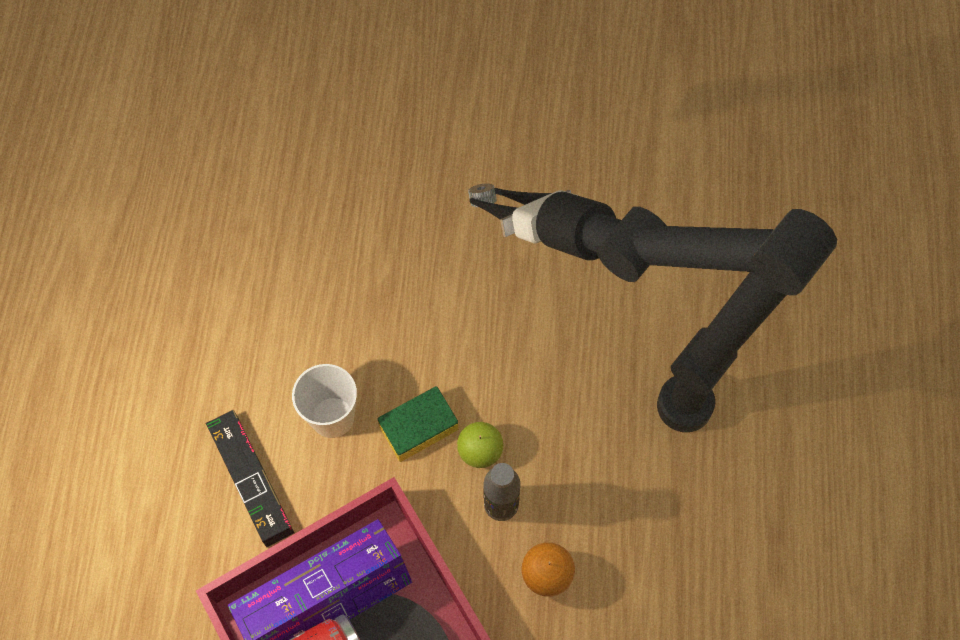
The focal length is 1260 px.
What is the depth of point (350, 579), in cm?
164.3
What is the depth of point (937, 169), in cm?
198.7
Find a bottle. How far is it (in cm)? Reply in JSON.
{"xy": [501, 492], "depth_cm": 166.0}
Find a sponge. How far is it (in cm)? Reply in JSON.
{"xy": [418, 423], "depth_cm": 179.0}
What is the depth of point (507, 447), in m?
1.81
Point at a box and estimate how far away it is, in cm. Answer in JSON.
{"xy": [324, 587], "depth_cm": 164.2}
